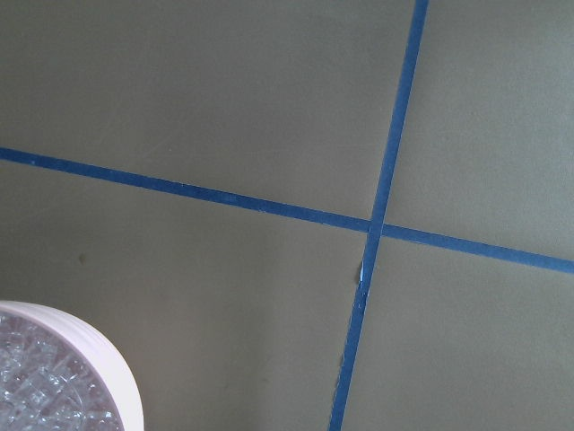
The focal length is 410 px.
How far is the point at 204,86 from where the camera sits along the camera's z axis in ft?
1.116

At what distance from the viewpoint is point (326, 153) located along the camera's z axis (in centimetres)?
33.7

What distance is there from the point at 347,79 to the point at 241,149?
4.05 inches

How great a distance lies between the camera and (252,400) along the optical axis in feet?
1.110

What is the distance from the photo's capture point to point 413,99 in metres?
0.334

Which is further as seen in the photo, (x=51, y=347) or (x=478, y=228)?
(x=478, y=228)

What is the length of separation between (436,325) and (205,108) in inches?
10.12

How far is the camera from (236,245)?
1.113ft

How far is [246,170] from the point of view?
33.9 centimetres

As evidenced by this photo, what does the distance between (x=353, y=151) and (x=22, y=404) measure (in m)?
0.308

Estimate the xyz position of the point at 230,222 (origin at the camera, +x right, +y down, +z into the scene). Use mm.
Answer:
(-48, 7, 339)

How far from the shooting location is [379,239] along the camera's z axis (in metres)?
0.335

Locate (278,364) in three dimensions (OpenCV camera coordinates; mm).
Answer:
(-8, 122, 338)

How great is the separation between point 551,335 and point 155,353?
1.051ft

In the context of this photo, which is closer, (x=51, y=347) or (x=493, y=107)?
(x=51, y=347)

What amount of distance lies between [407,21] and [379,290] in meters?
0.219

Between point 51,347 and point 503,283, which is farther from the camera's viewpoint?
point 503,283

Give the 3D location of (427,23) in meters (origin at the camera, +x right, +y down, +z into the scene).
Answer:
(0.112, -0.153, 0.334)

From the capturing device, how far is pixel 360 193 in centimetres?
33.6

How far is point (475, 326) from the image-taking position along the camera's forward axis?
33.3 cm

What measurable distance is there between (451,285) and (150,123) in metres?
0.279
